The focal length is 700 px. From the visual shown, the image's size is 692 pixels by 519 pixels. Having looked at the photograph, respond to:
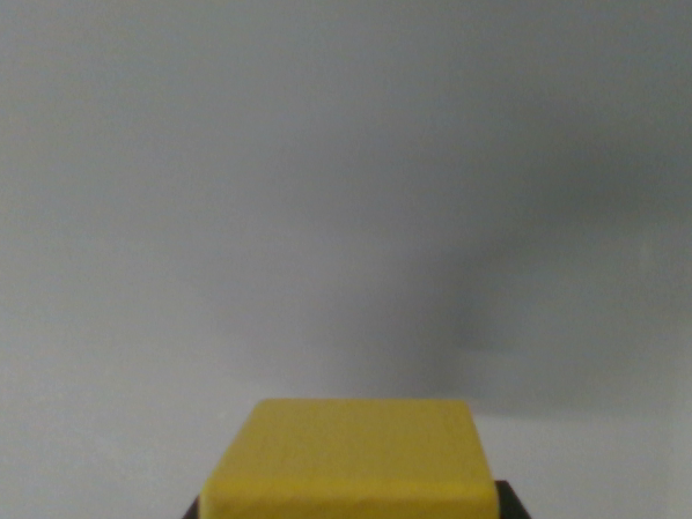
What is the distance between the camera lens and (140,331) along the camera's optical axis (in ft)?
0.648

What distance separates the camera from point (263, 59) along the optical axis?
184 mm

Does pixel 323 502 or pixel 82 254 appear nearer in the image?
pixel 323 502

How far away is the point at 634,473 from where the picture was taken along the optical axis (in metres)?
0.188

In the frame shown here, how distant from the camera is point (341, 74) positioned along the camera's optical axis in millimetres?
182

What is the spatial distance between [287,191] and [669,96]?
0.323ft

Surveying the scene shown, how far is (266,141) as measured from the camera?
186 millimetres

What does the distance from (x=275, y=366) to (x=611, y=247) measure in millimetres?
94

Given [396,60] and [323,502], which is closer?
[323,502]

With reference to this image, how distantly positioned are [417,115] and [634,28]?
56 mm

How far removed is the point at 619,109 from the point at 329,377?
102 mm

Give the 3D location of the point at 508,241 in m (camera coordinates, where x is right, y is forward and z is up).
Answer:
(0.042, 0.183, 0.005)

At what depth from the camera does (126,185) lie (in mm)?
192

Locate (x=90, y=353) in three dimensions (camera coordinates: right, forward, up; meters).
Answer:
(-0.071, 0.200, -0.026)

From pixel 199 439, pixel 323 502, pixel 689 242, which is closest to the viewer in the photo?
pixel 323 502

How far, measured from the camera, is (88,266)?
0.196 meters

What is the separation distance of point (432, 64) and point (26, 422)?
0.151m

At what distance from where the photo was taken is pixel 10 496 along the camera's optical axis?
0.684 ft

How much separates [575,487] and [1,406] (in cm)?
16.2

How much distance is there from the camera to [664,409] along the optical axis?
0.185 m

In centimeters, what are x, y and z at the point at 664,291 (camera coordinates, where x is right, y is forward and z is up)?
(8.1, 18.1, -0.8)

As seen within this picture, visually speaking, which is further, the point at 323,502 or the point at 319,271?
the point at 319,271

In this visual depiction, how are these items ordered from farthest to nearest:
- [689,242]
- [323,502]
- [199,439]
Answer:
[199,439] > [689,242] > [323,502]
